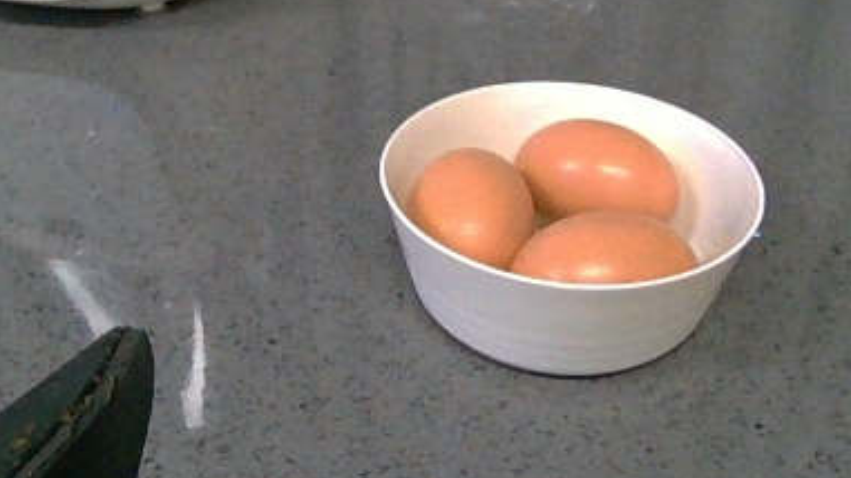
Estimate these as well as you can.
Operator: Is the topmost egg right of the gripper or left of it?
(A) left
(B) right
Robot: B
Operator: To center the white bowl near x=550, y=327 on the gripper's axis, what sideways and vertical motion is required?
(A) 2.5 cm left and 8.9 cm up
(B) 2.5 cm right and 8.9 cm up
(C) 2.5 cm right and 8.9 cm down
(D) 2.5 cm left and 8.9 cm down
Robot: C
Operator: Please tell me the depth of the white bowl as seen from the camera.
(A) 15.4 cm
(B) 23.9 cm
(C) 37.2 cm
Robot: B
